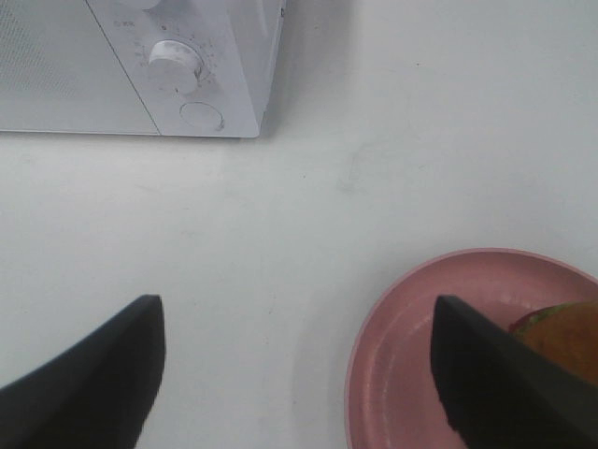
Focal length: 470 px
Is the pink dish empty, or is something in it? Something is in it
Q: how far are the fingertips from the burger at x=566, y=330? About 19cm
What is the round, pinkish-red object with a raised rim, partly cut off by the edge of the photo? A plate or shallow bowl
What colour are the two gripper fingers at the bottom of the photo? Black
